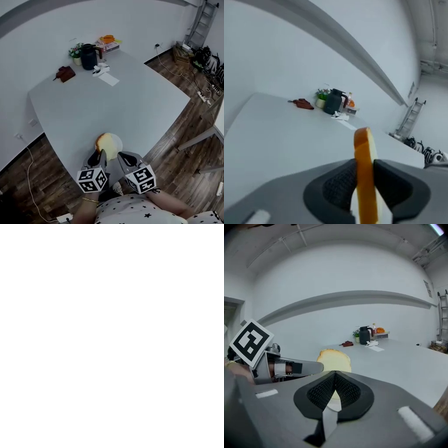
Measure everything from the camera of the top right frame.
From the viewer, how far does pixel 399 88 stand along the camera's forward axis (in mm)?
1582

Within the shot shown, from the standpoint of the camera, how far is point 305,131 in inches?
15.45

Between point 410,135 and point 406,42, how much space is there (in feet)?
9.653

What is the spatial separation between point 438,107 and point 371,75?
9.906 feet

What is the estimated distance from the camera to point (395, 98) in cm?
192.7

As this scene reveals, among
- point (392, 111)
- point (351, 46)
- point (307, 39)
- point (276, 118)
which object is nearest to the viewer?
point (276, 118)

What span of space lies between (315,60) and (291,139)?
690 millimetres

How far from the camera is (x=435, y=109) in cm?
193.0

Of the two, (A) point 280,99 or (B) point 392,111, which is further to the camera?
(B) point 392,111

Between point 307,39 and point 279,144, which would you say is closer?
point 279,144

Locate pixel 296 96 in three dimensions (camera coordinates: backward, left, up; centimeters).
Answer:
(-79.5, 34.4, 13.1)

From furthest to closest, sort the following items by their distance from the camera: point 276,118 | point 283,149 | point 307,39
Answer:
point 307,39 > point 276,118 > point 283,149

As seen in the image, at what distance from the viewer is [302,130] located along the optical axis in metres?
0.389

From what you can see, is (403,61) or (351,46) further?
(403,61)

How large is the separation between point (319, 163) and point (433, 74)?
14.043ft

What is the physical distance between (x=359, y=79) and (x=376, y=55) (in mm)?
352

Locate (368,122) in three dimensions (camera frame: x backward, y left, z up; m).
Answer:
(-1.588, -0.585, -0.185)

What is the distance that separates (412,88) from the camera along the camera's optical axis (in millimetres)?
2155

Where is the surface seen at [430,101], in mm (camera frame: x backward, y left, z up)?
(-2083, -3236, 415)

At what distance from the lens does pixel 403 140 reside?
2.272m

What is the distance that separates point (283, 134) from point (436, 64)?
3.660 metres

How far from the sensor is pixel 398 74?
134.8cm

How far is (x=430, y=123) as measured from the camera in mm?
2029
